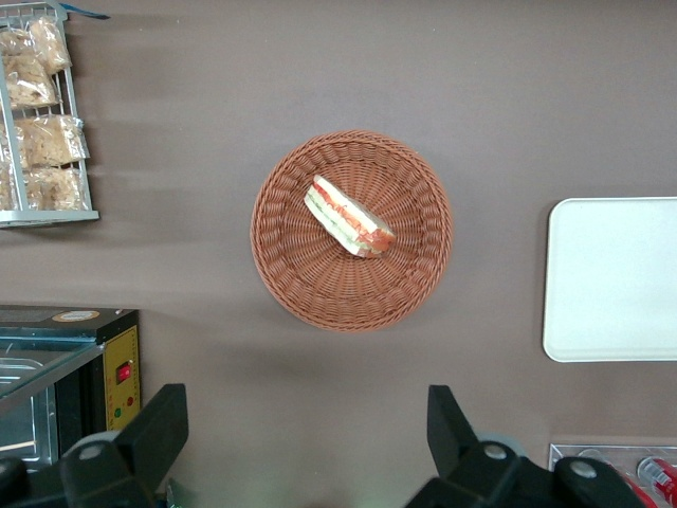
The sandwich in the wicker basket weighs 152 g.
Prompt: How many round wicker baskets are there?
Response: There is one round wicker basket.

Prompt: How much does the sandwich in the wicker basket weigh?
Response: It weighs 152 g.

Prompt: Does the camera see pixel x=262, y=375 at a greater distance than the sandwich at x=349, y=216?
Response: Yes

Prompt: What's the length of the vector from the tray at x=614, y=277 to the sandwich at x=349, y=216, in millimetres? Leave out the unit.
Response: 451

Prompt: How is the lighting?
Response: Fairly even, with soft shadows.

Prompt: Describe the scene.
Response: A wrapped sandwich sits in a round brown wicker basket on a grey surface. Around it are a rack of packaged bread-like items, a black and yellow appliance, a white tray and some red cans in a clear container. Dark gripper parts show along the bottom edge.

